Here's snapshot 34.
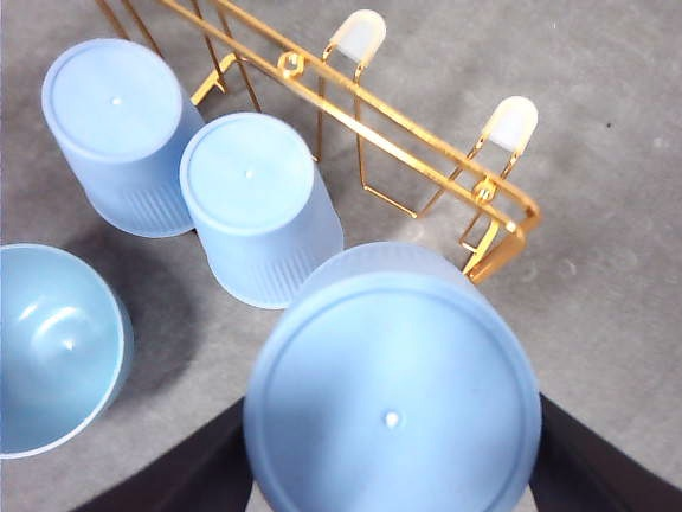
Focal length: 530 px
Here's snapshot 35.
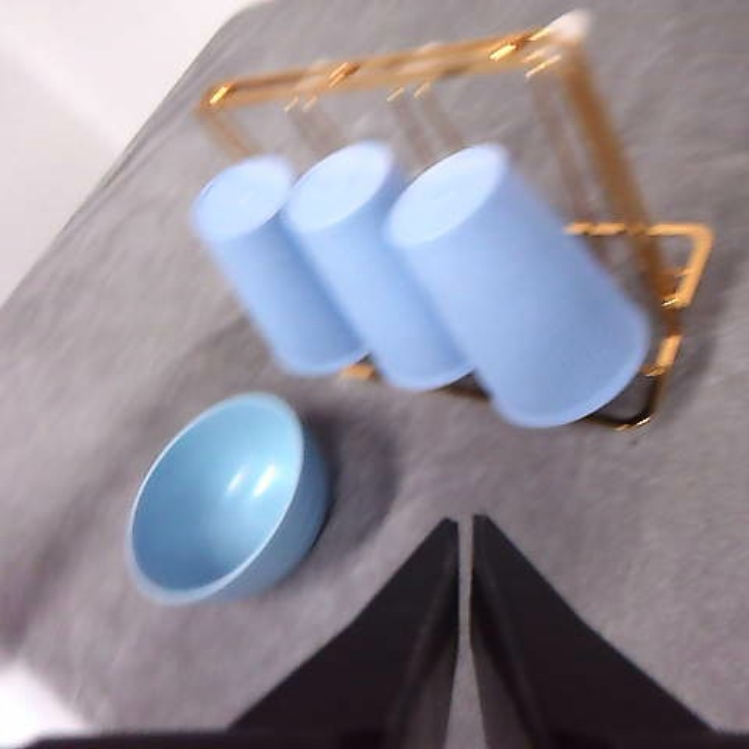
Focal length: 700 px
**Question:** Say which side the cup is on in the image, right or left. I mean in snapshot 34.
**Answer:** left

